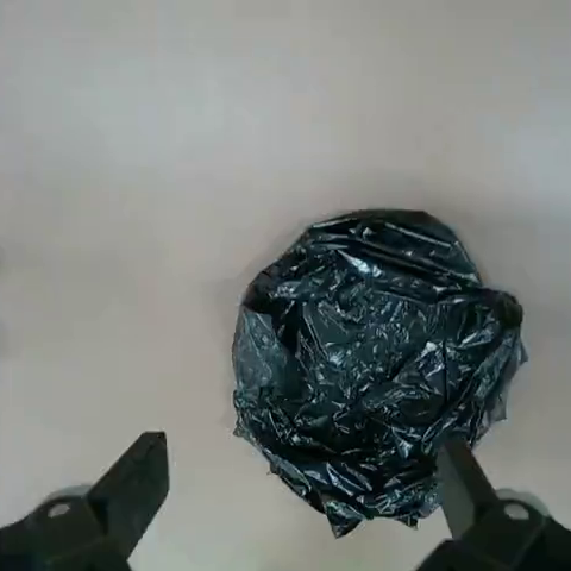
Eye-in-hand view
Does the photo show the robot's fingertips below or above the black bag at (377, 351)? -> below
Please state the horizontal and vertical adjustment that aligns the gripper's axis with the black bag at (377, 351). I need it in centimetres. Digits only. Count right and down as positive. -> (5.9, 7.2)
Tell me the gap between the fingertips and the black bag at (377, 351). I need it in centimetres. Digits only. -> 40.9
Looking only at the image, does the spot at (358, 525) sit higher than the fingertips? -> no
